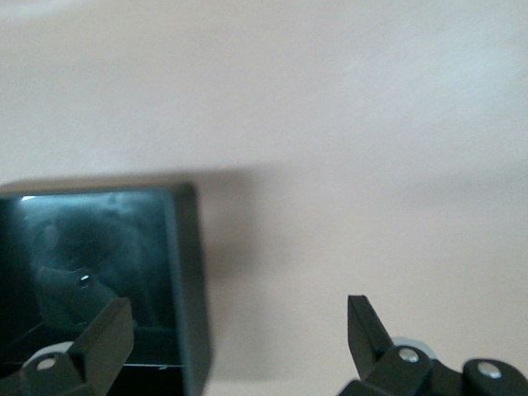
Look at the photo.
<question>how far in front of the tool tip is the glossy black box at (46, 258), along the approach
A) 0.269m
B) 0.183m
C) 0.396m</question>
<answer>A</answer>
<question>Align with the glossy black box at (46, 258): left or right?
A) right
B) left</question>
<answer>B</answer>
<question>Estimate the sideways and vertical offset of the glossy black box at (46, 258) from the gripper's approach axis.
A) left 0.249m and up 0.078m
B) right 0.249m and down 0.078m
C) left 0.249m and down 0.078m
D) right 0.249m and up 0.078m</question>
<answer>C</answer>
